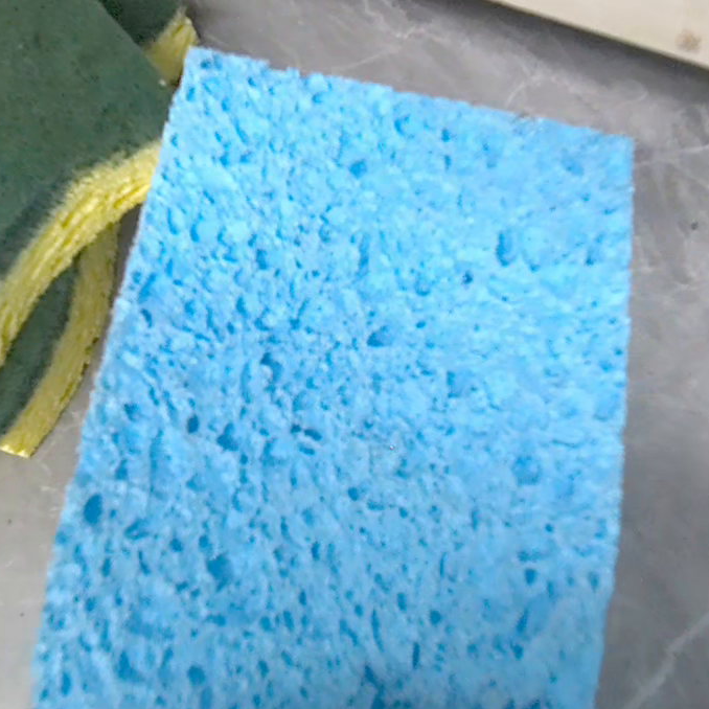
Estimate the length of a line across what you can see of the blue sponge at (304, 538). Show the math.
Actual size ≈ 7.4 cm
Edges: (63, 511), (611, 574)
Size in pixels = √((611 - 63)² + (574 - 511)²) = 552 px
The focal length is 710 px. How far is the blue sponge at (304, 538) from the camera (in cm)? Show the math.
Depth = focal length × actual size / size in pixels = 710 × 7.4 / 552 = 9.5 cm
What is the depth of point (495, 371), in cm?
10.3
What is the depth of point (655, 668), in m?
0.145
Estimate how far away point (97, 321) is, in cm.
17.3
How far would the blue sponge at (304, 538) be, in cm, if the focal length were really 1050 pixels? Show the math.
Depth = focal length × actual size / size in pixels = 1050 × 7.4 / 552 = 14.1 cm
